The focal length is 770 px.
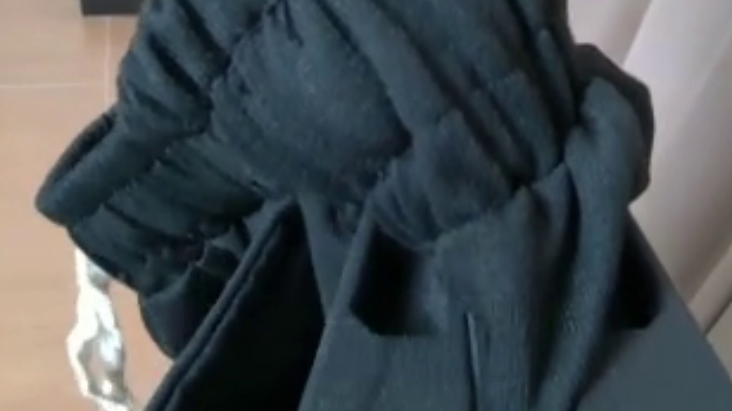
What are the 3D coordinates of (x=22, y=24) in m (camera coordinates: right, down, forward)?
(-0.832, -0.441, 1.867)

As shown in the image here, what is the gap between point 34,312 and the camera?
1395 mm

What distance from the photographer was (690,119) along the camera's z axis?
101.9 centimetres

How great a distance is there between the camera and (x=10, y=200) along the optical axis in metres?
1.515

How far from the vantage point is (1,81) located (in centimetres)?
171.7

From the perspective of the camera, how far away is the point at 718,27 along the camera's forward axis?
0.938m

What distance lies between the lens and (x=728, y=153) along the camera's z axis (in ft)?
3.178

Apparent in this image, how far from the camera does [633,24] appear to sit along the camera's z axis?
113.0cm

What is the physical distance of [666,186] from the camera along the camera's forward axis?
108.9 centimetres

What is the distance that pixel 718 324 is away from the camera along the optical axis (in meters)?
0.972
